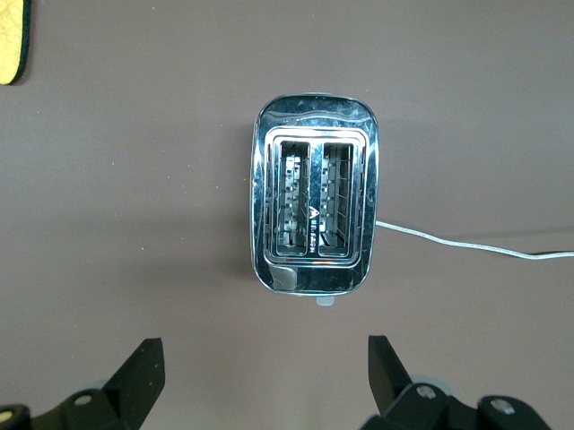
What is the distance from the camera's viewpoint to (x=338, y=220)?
0.511m

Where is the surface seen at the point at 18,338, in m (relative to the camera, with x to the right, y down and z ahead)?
(-0.500, 0.225, 0.635)

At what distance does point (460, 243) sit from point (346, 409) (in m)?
0.381

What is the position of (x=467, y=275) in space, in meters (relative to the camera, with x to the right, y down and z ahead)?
(0.324, 0.107, 0.625)

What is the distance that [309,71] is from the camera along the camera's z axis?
0.576 m

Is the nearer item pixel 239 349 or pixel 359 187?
pixel 359 187

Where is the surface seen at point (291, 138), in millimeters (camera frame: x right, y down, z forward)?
(3, -93, 413)

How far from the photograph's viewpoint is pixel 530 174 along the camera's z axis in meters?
0.601

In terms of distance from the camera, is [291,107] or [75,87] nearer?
[291,107]

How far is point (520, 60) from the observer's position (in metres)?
0.575

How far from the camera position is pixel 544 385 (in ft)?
2.155

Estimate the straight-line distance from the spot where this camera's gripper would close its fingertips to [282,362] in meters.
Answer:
0.529

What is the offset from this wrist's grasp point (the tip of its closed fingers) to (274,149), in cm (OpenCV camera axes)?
(-0.6, -14.0, 25.1)

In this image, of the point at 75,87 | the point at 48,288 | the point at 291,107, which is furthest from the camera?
the point at 48,288

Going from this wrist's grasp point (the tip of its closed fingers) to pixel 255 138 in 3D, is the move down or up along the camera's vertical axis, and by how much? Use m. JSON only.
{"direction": "up", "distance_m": 0.153}

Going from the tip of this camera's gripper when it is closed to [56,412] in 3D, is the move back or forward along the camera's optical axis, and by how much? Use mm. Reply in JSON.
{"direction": "back", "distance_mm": 60}

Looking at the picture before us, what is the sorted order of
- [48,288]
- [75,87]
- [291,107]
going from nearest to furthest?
[291,107] < [75,87] < [48,288]

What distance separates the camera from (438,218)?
0.610 m

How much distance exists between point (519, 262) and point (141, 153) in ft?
2.287

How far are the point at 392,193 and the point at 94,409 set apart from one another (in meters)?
0.565

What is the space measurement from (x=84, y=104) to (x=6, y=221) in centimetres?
24.9

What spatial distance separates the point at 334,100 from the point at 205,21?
0.307m

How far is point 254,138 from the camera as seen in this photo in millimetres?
417

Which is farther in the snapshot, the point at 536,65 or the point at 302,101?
the point at 536,65

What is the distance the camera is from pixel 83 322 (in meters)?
0.632

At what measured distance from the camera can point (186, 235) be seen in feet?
2.006

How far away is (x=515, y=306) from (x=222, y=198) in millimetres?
569
